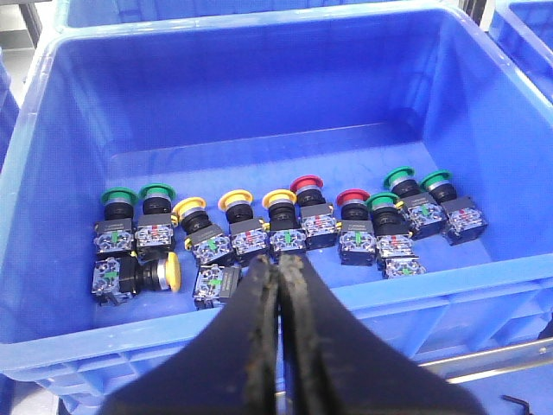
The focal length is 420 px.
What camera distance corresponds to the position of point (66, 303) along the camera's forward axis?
33.5 centimetres

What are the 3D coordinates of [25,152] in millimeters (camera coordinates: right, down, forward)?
(-181, -27, 309)

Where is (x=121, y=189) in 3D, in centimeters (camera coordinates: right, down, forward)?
(-16.1, 0.0, 44.4)

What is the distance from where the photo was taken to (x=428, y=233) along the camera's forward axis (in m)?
0.453

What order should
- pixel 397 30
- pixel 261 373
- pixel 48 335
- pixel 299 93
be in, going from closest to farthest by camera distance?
pixel 261 373 → pixel 48 335 → pixel 397 30 → pixel 299 93

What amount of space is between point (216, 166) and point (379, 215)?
0.667 ft

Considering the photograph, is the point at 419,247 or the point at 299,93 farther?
the point at 299,93

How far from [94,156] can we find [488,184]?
1.362 feet

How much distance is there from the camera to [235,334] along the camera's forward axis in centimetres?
7.4

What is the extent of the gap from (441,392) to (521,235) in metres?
0.398

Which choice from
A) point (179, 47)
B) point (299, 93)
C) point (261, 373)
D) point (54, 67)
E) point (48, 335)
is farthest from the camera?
point (299, 93)

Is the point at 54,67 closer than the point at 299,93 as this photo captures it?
Yes

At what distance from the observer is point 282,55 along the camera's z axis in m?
0.462

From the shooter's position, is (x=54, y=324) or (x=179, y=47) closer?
(x=54, y=324)

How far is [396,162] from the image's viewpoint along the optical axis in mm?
530

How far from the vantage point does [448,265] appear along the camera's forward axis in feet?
1.436

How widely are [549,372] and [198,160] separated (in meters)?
0.417

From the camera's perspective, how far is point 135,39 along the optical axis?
1.368ft

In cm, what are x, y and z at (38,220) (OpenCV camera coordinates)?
(-17.2, 2.2, 30.9)

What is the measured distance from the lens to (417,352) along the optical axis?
1.176ft

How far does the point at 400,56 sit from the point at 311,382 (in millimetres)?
491

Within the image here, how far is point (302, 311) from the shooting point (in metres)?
0.083

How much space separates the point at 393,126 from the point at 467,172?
0.442 feet
